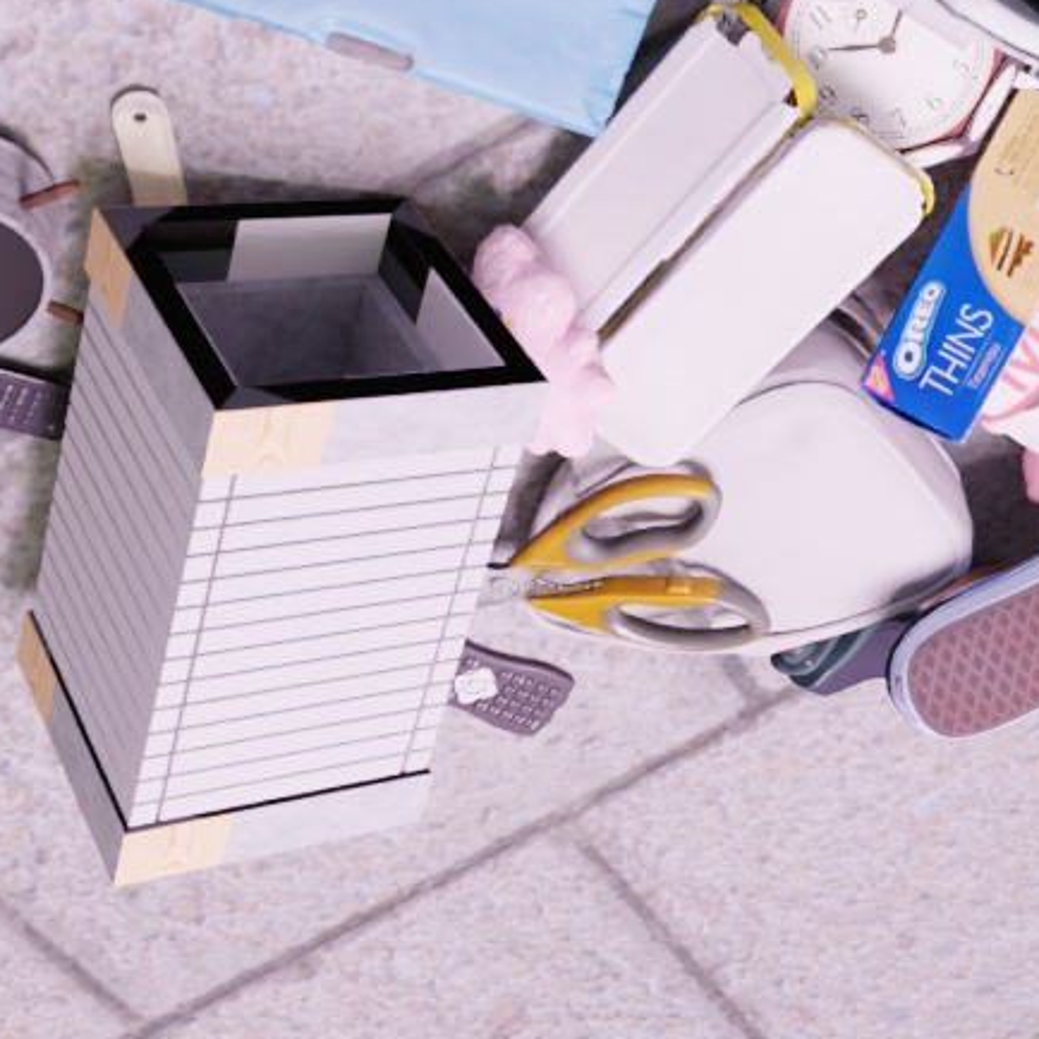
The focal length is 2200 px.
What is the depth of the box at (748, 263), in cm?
94.6
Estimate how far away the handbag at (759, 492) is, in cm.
107.9
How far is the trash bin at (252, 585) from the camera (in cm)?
94.5
